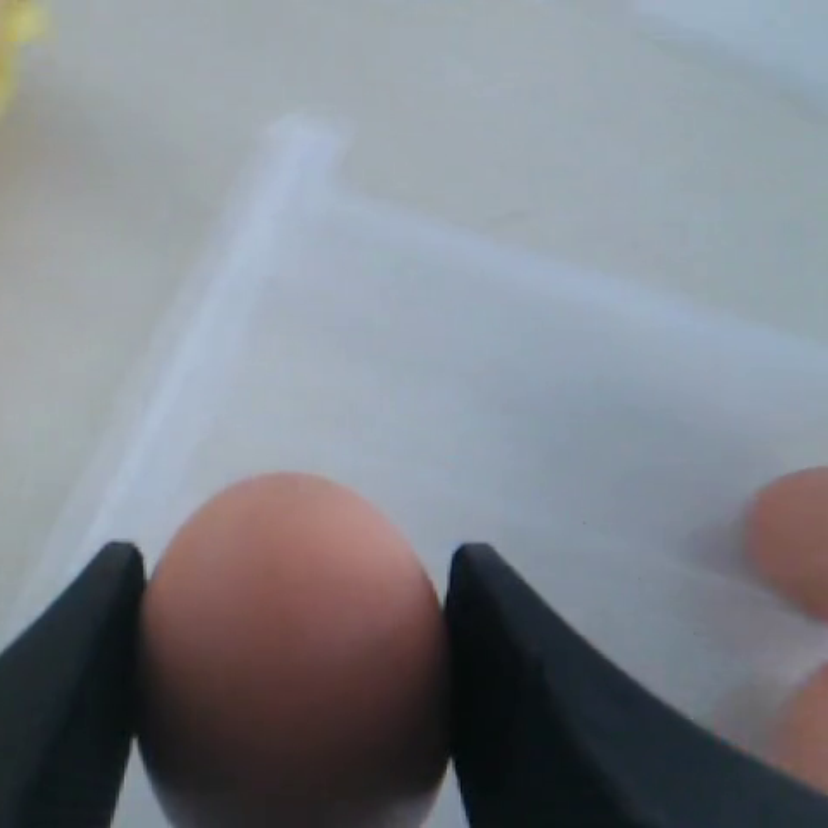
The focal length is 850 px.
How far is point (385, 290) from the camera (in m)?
0.30
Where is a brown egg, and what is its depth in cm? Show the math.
Pixel: (294, 628)
Endpoints: (142, 651), (445, 651)
Size in pixels = 445 − 142 = 303 px
Real size ≈ 3.6 cm
Depth = focal length × real size ÷ size in pixels = 850 × 3.6 ÷ 303 = 10.1 cm
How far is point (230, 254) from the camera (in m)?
0.30
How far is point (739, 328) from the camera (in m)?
0.30
